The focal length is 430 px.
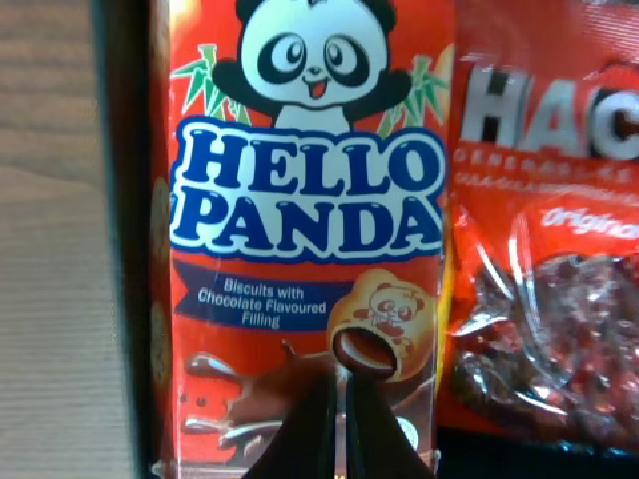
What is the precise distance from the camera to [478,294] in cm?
14.0

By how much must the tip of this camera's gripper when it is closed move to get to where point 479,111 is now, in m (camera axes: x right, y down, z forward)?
(0.043, -0.071, 0.028)

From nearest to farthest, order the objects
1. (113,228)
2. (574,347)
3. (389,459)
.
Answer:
(389,459) → (574,347) → (113,228)

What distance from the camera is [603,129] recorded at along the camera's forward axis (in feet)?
0.388

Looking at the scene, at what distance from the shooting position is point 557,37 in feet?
0.382

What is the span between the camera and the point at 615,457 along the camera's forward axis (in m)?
0.155

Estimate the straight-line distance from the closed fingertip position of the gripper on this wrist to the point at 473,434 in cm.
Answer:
9.7

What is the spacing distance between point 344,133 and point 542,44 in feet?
0.247

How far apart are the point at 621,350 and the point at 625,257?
0.033m

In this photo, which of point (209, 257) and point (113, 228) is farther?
point (113, 228)

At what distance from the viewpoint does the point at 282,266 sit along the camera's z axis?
84 millimetres

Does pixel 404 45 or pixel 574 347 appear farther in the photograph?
pixel 574 347

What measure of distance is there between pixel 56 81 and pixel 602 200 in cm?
19.5

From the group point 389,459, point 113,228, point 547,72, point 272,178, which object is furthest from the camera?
point 113,228

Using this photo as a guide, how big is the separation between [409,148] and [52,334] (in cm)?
18.6

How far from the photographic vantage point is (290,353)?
0.278ft

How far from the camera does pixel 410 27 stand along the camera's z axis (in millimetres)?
84

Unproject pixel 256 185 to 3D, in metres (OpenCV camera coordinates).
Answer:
(-0.012, -0.010, 0.083)

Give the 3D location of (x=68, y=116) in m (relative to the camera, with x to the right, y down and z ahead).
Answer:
(-0.098, -0.048, 0.172)

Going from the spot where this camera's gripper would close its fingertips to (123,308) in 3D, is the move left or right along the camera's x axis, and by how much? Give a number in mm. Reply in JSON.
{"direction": "left", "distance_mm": 88}

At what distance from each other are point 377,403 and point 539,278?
0.285ft

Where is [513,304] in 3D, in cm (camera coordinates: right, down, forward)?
(6.4, 2.1, 13.9)

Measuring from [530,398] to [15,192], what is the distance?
21.5cm

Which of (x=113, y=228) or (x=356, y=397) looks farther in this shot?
(x=113, y=228)

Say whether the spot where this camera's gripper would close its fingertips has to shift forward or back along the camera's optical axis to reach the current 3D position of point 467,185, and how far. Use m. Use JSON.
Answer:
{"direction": "forward", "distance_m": 0.032}

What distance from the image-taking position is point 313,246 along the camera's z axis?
84 millimetres

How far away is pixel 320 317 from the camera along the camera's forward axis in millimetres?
84
